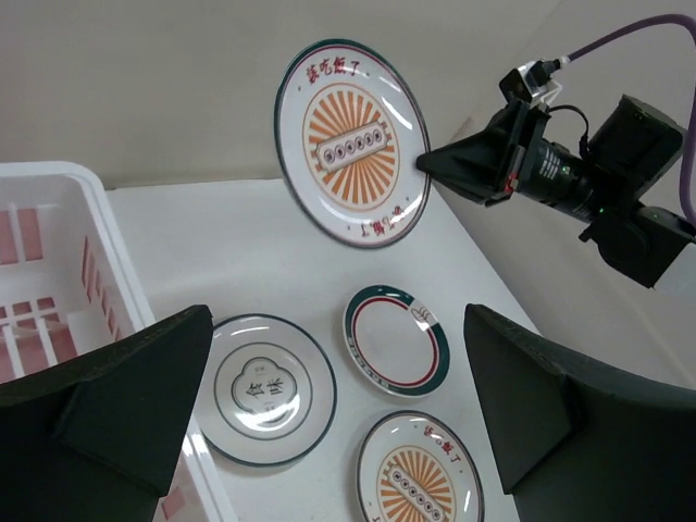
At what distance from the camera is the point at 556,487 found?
0.084 metres

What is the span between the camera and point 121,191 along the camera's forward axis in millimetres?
563

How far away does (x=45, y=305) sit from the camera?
433 millimetres

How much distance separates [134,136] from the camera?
20.51 inches

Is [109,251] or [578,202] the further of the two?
[578,202]

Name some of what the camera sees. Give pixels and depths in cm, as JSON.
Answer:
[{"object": "rack", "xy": [65, 250], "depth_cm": 43.2}]

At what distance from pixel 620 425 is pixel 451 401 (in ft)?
1.916

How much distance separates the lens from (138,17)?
410mm

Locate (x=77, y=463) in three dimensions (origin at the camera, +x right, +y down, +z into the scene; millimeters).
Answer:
(-51, 37, 79)

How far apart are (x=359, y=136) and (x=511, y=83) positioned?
7.71 inches

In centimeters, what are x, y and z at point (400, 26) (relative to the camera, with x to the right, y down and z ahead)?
(6.9, -33.3, 58.5)

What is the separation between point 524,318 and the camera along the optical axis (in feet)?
2.651

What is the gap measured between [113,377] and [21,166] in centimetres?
37.1

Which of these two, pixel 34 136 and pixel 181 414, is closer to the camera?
pixel 181 414

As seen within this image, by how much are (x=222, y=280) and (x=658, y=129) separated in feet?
1.615

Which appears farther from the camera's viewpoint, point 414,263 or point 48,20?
point 414,263

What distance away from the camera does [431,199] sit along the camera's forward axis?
2.937 feet

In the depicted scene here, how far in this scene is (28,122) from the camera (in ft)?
1.453
